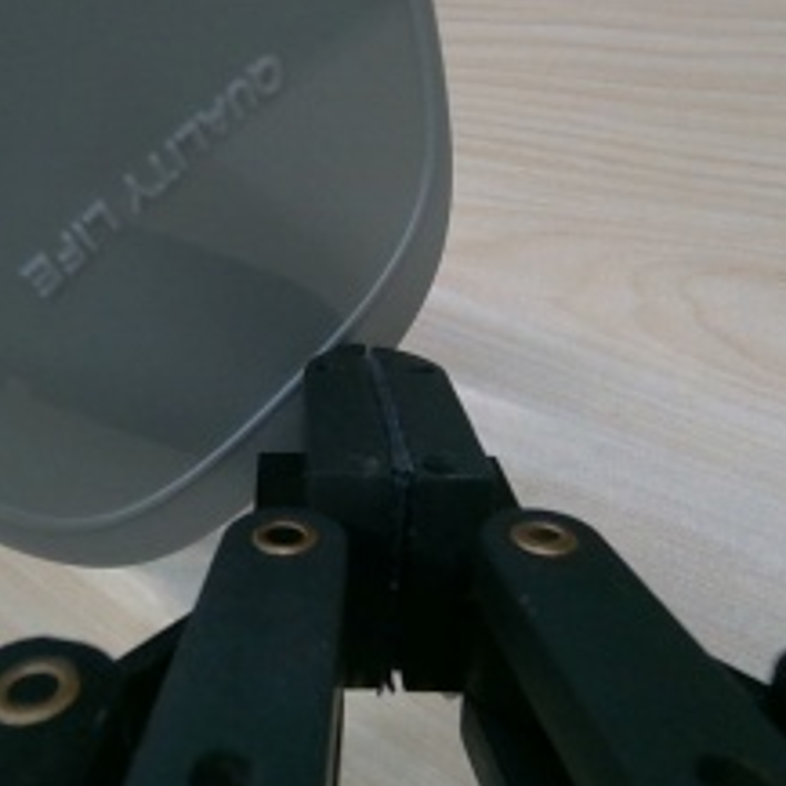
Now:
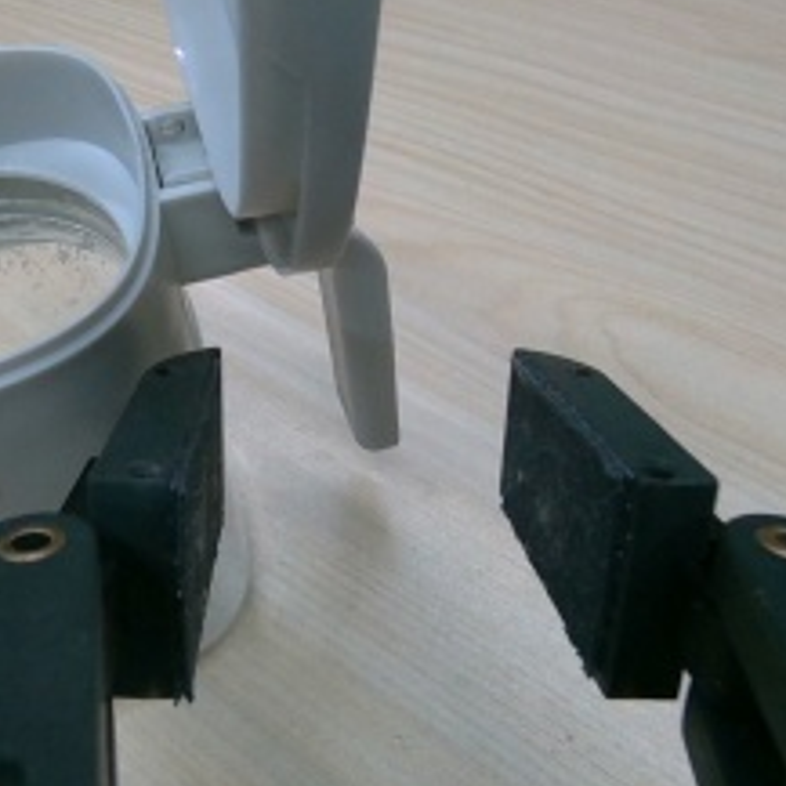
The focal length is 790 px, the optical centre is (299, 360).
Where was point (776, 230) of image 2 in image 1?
out of view
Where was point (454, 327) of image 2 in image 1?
[530, 321]
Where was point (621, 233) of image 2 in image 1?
[691, 188]
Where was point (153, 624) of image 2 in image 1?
on the gripper
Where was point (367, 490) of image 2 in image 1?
hidden
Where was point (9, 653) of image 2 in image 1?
on the gripper
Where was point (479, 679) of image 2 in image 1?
hidden
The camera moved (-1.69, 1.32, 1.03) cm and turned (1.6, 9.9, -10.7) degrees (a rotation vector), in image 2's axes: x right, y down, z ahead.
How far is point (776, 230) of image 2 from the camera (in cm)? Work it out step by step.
Match in image 1: out of view, so can't triangulate
Depth ~ 24.0 cm
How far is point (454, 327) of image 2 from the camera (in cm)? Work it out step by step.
Match in image 1: (530, 321)
Lens distortion: small
Corrected for the turn = (530, 321) rotated by (-1.6, -9.9, 10.7) degrees = (389, 374)
Parallax in x = 389 - 454 = -65 px
Pixels from centre = 389 - 299 = 90 px
Depth = (focal length * move right - pixels from centre * move ahead) / parallax = (790 * (-1.69) - 90 * 1.03) / (-65) = (-1335.1 - 92.7) / (-65) = -1427.8 / (-65) = 22.0 cm
